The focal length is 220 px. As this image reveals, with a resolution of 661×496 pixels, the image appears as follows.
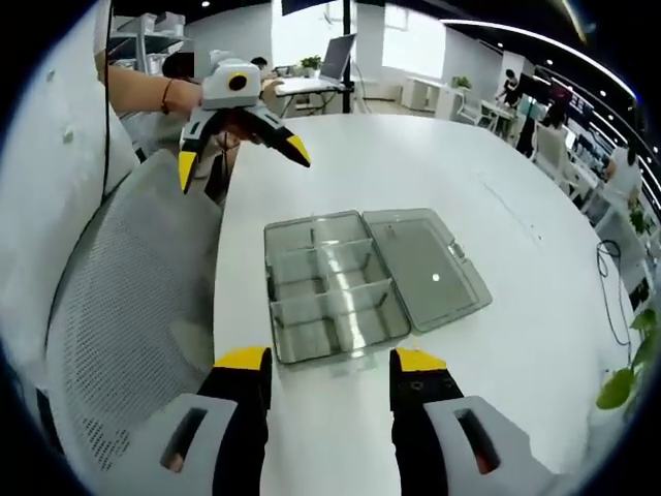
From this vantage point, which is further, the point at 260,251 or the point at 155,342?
the point at 260,251

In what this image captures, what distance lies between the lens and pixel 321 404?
0.554 ft

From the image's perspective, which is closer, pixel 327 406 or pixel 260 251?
pixel 327 406

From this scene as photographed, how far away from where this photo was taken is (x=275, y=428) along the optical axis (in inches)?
5.91

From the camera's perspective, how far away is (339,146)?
50.2 centimetres

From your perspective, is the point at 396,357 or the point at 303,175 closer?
the point at 396,357

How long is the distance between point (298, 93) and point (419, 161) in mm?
538

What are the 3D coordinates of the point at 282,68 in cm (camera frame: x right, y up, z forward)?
(-78.8, 296.7, 253.0)

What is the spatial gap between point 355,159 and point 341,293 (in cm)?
36.1

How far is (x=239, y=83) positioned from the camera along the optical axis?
186mm

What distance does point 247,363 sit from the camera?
0.08 m

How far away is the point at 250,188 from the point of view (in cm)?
38.5

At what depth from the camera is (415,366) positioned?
0.08m

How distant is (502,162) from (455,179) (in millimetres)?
362

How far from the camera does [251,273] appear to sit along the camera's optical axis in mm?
264

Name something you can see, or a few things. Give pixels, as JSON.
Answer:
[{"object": "clear box", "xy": [278, 330]}]

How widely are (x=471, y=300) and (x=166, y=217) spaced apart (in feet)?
1.31

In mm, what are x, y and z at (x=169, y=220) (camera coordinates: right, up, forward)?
(-220, 44, 237)
